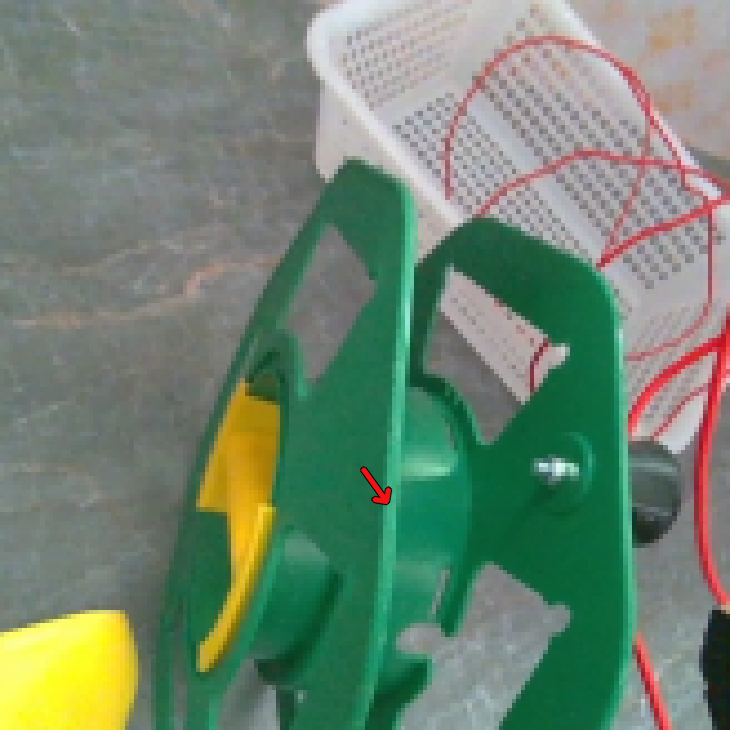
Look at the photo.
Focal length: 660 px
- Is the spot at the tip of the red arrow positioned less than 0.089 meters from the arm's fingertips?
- Yes.
